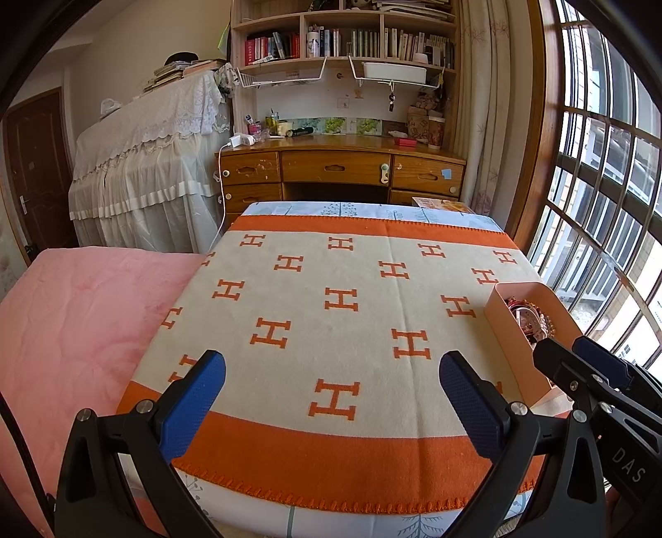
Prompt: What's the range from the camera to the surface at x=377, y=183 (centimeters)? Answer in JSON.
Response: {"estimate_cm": 106}

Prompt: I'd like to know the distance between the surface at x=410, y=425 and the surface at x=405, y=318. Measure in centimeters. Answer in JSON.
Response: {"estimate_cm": 15}

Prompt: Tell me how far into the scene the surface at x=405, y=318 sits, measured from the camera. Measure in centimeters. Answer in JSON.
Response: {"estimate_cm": 33}

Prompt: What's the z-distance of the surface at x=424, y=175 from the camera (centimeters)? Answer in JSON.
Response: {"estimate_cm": 100}

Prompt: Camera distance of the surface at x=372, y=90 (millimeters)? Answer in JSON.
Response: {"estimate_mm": 1196}

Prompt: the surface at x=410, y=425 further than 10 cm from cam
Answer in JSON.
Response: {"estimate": true}

